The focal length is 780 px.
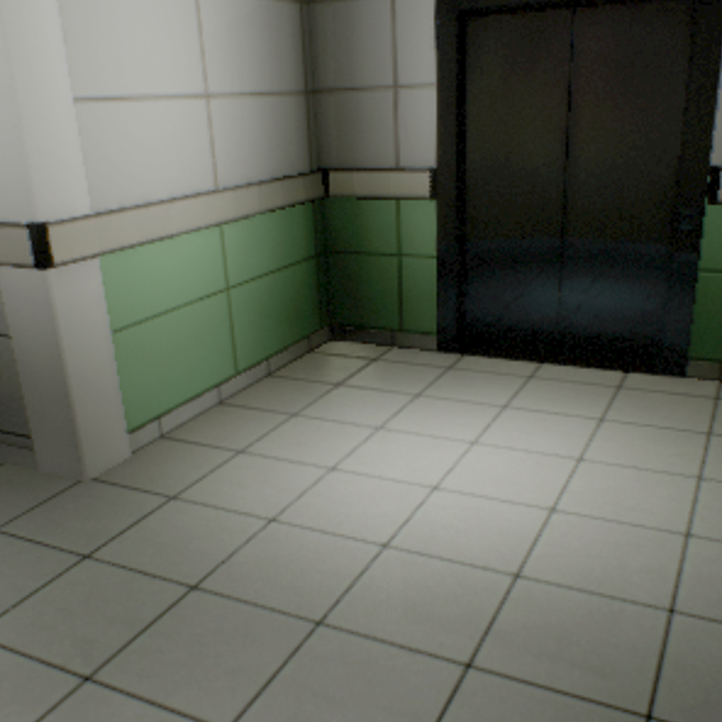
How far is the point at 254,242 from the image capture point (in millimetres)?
4552

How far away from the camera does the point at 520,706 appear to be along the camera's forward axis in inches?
81.7

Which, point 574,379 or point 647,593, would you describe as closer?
point 647,593

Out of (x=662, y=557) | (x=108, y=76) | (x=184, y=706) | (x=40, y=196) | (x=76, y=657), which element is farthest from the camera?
(x=108, y=76)

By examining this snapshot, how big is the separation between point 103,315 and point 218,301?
880mm

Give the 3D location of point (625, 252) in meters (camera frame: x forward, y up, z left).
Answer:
(4.52, 0.61, -1.52)

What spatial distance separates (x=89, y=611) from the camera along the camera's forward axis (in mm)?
2568

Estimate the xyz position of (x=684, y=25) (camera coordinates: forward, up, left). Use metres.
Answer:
(4.08, 1.70, -1.64)

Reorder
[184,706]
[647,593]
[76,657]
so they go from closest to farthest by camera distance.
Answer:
[184,706] → [76,657] → [647,593]

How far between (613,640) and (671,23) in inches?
127

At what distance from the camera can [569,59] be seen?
172 inches

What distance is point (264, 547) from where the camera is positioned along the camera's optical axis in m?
2.90

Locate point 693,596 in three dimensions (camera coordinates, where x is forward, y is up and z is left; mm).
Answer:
(2506, -773, -1084)

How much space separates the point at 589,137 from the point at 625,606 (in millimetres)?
2853

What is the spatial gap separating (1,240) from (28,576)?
1.38 m

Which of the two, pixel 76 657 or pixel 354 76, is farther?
pixel 354 76

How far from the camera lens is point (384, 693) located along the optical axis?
214cm

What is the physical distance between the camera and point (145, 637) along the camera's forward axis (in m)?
2.42

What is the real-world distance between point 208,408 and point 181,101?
158cm

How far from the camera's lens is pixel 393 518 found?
307 cm

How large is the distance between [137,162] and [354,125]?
1.70 meters

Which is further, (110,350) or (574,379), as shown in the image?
(574,379)

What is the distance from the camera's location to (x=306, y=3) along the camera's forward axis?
4.79 metres
